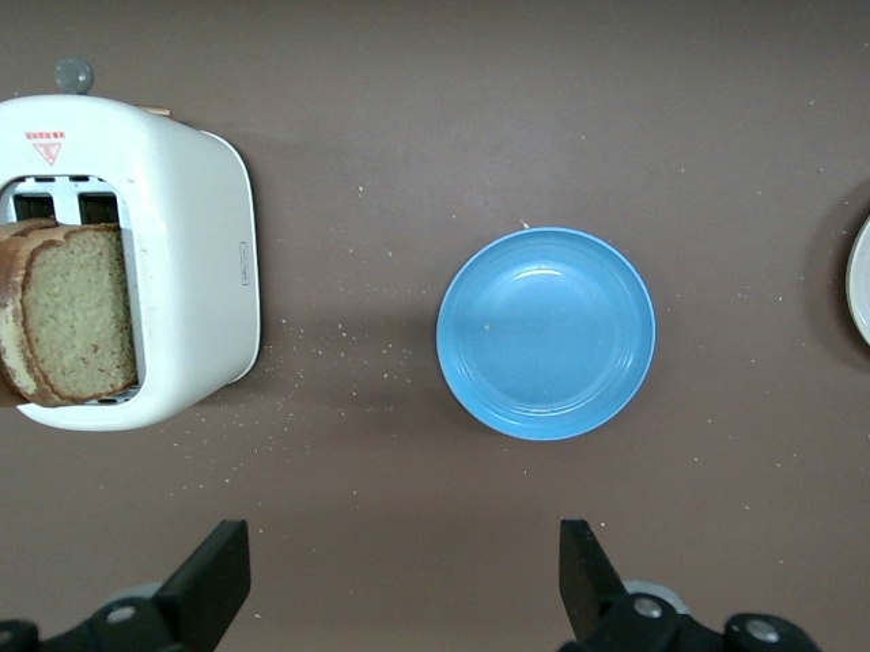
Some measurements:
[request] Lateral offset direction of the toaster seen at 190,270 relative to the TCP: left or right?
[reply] Left, as far as I can tell.
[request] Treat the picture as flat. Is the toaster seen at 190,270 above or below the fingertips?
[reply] In the picture, the toaster seen at 190,270 is above the fingertips.
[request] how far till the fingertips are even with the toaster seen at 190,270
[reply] About 8.1 in.
